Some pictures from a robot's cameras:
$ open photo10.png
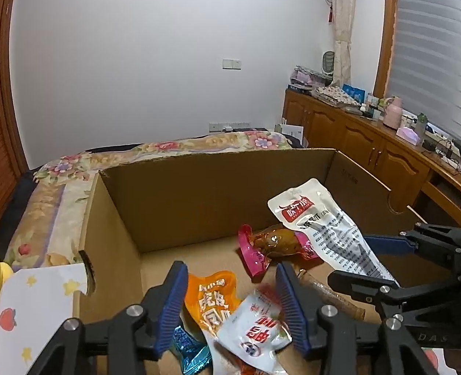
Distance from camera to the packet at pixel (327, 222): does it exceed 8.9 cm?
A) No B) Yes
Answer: B) Yes
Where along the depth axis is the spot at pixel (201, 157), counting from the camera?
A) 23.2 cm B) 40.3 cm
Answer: A) 23.2 cm
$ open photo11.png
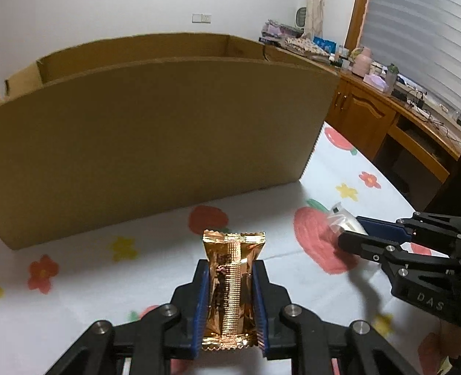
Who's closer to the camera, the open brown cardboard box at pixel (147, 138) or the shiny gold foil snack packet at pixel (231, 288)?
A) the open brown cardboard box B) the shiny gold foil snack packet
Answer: B) the shiny gold foil snack packet
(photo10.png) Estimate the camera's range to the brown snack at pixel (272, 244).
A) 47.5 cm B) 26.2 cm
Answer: B) 26.2 cm
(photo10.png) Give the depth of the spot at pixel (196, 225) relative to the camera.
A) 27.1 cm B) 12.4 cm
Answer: A) 27.1 cm
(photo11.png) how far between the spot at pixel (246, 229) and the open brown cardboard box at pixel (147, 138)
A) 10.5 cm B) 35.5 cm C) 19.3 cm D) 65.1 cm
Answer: A) 10.5 cm
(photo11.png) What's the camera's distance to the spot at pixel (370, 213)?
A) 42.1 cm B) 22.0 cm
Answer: B) 22.0 cm
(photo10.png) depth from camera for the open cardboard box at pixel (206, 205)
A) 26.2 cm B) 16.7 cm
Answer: A) 26.2 cm
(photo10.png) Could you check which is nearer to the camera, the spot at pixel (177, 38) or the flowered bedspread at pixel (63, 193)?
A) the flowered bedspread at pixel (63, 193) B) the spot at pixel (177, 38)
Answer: A) the flowered bedspread at pixel (63, 193)
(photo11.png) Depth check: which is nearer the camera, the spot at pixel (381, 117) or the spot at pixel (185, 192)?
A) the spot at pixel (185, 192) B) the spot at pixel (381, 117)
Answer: A) the spot at pixel (185, 192)
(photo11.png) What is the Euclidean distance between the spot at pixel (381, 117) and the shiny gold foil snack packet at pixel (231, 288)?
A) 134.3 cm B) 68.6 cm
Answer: A) 134.3 cm
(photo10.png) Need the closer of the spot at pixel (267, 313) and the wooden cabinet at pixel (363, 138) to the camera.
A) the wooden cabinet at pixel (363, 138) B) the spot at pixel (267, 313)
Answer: B) the spot at pixel (267, 313)
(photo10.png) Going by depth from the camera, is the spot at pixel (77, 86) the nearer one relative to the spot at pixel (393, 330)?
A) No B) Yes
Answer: A) No
